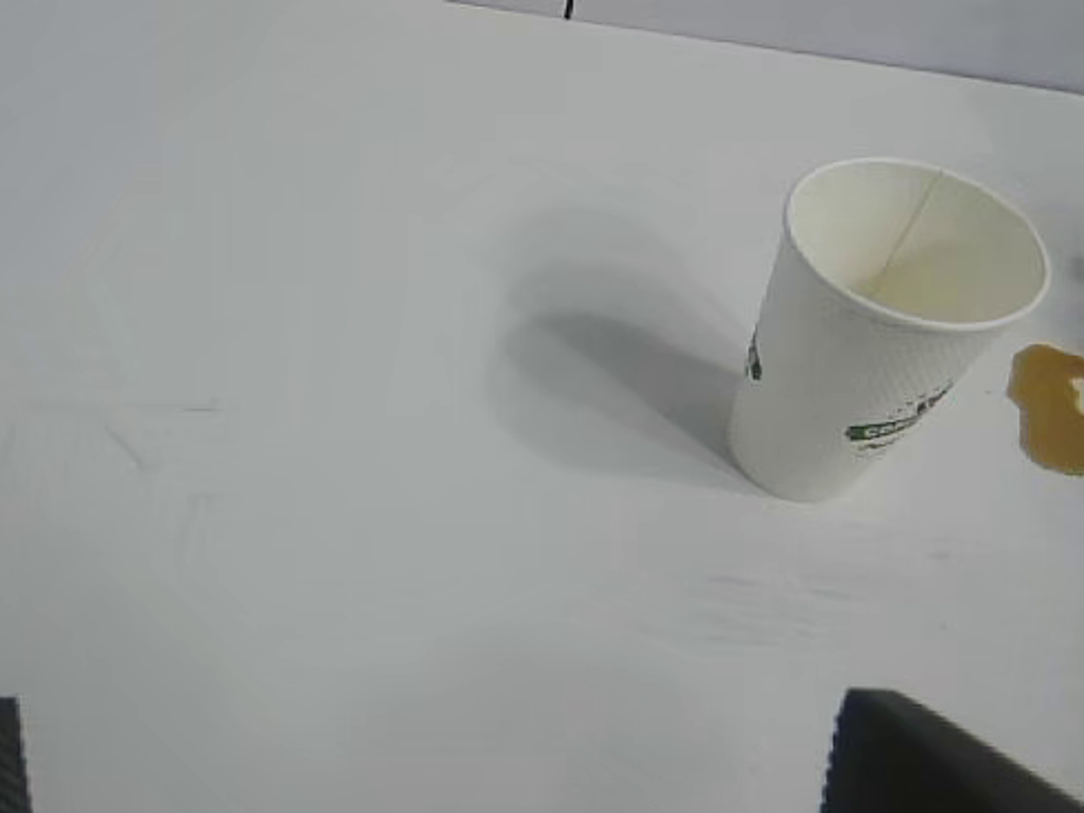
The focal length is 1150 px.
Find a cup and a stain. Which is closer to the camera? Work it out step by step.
Cup: pixel (905, 265), depth ≈ 45.0 cm
Stain: pixel (1062, 438), depth ≈ 51.9 cm
Compare the depths: 45.0 < 51.9
Closer: cup
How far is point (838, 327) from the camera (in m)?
0.390
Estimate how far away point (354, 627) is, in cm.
42.0
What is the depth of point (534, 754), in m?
0.396
